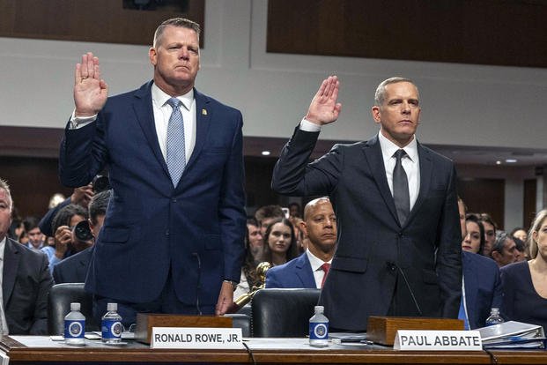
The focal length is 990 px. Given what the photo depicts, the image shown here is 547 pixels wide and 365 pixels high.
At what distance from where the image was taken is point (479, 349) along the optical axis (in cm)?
273

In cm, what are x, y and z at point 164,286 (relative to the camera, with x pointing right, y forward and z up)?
(-35, 322, -34)

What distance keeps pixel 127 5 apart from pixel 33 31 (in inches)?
42.6

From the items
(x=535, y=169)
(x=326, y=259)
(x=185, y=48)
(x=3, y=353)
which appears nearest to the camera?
(x=3, y=353)

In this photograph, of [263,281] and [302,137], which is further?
[263,281]

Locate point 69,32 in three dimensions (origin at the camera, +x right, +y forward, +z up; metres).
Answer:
(-2.24, 10.91, 1.65)

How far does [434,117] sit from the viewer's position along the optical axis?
11.7 metres

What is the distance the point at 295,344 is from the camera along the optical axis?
2807mm

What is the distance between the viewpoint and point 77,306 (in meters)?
2.75

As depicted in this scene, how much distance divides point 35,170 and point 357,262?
12768 mm

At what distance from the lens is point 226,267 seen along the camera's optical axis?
332cm

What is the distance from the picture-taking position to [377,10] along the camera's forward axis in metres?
11.7

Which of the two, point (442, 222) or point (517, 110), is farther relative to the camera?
point (517, 110)

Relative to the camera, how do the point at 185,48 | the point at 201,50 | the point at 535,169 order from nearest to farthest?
the point at 185,48, the point at 201,50, the point at 535,169

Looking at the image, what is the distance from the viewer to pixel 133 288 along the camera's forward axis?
3205mm

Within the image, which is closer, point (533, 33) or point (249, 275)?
point (249, 275)

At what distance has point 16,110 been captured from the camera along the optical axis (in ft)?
35.1

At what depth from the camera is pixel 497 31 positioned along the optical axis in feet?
39.4

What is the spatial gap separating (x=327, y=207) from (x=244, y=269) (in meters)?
1.49

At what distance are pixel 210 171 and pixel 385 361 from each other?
1000mm

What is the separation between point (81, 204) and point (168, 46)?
4.19 metres

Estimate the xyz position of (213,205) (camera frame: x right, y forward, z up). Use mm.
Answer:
(-201, 3330, -78)

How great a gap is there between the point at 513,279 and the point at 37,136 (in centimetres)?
825
